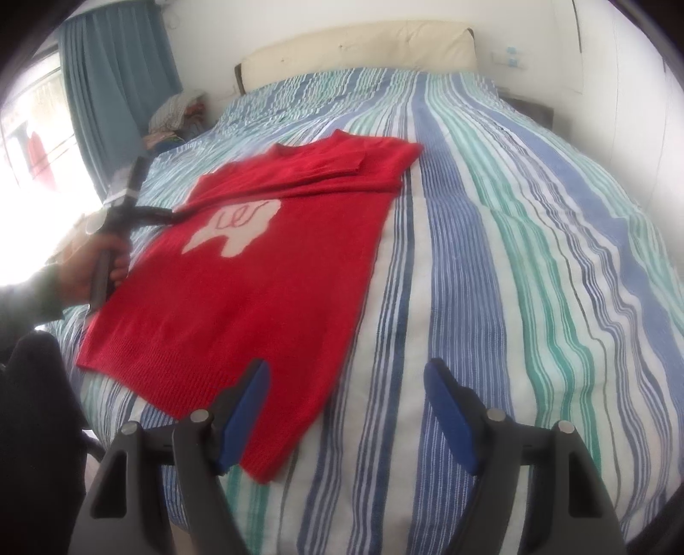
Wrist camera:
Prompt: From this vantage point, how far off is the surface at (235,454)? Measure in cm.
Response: Approx. 6.6cm

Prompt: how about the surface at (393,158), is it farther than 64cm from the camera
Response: Nope

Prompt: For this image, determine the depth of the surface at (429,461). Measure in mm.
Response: Approx. 111mm

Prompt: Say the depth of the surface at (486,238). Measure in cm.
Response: Approx. 19.9cm

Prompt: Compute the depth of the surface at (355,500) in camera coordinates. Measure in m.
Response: Approx. 0.105m

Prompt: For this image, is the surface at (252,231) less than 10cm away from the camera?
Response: Nope

